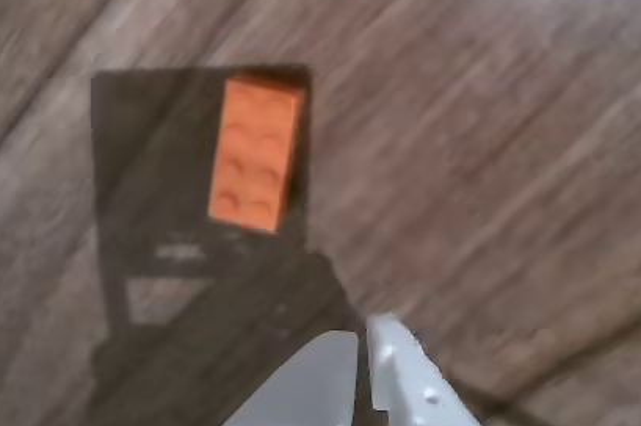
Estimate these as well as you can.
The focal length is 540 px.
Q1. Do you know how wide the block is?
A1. Approx. 2 centimeters.

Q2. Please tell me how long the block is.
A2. Approx. 4 centimeters.

